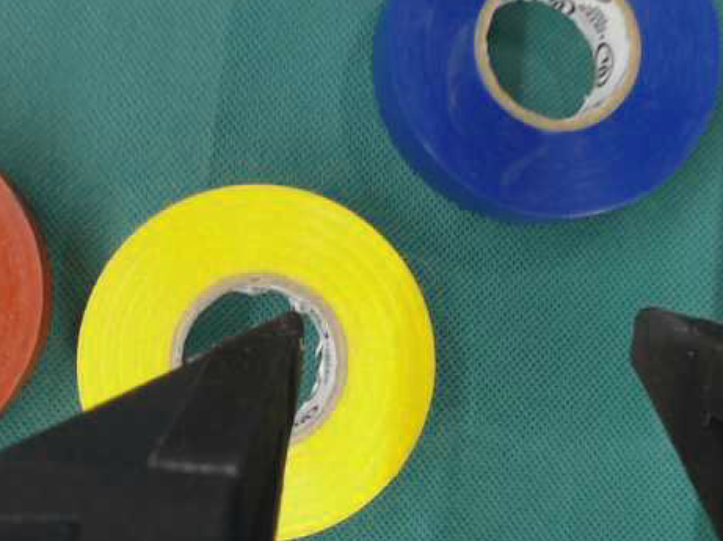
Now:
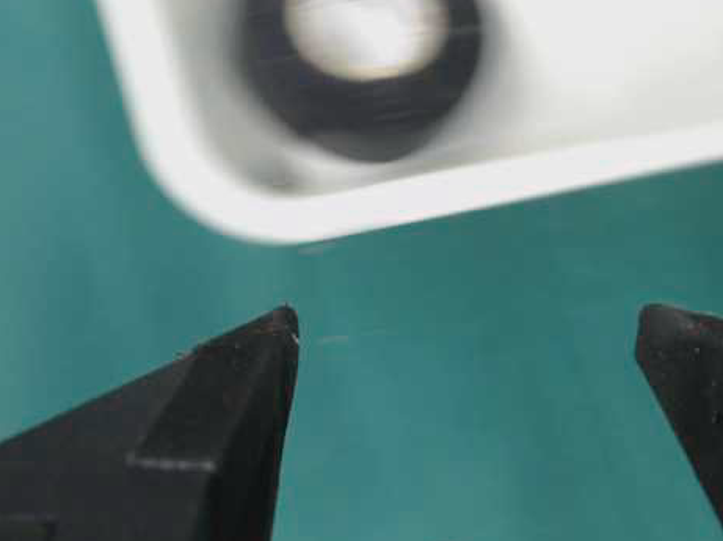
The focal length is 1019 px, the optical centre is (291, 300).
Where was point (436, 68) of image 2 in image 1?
out of view
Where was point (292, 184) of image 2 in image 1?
out of view
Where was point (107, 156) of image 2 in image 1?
out of view
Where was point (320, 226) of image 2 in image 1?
out of view
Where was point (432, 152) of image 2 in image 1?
out of view
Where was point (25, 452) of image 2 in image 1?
on the gripper
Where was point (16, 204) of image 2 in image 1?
out of view
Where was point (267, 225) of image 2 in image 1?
out of view
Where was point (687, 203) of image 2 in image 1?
out of view
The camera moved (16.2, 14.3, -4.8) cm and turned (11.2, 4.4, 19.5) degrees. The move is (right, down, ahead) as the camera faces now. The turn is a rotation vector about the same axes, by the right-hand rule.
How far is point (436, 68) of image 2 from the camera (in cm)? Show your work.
Match in image 1: out of view, so can't triangulate
Depth by eye ≈ 27.5 cm
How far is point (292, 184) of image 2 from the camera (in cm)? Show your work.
Match in image 1: out of view, so can't triangulate
Depth by eye ≈ 28.1 cm
